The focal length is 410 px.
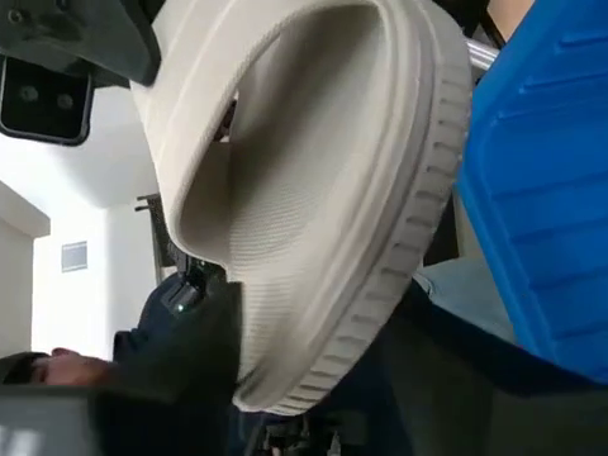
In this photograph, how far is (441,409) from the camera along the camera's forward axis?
7.8 cm

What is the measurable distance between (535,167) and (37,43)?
0.305 m

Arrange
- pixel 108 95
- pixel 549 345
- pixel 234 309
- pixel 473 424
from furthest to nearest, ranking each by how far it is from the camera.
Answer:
pixel 108 95, pixel 549 345, pixel 234 309, pixel 473 424

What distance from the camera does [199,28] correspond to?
13.1cm

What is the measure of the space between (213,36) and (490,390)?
11.7 cm

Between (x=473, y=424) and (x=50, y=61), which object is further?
(x=50, y=61)

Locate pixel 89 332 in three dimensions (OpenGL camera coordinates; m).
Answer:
(-1.726, -0.840, -3.184)

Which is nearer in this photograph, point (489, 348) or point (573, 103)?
point (489, 348)

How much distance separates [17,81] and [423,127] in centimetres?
21.0

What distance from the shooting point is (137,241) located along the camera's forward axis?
3.468 m

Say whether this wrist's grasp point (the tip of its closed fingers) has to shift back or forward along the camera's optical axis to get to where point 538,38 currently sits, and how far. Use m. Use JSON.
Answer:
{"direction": "forward", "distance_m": 0.105}

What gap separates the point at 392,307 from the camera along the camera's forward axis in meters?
0.087

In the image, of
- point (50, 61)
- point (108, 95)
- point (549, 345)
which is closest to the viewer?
point (50, 61)

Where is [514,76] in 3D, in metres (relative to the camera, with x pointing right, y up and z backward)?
(0.120, 0.087, -0.242)

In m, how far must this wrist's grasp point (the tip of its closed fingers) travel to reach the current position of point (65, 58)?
0.174

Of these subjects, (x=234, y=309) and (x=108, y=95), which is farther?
(x=108, y=95)

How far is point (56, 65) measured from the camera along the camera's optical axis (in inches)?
7.51

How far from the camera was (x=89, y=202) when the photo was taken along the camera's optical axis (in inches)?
134.98

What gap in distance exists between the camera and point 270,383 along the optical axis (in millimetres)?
94

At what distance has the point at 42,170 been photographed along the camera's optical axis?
9.838 feet

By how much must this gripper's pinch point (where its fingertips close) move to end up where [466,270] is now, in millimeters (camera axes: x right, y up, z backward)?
(315, -65, -721)

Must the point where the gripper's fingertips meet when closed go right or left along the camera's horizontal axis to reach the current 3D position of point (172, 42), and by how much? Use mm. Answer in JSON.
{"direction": "left", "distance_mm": 51}

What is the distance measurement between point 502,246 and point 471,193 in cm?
4.3

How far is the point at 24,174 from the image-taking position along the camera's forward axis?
299.1 centimetres

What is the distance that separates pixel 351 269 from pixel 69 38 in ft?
0.520

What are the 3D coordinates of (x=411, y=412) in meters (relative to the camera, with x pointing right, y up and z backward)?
(0.023, -0.040, -0.091)

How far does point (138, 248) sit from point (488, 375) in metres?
3.684
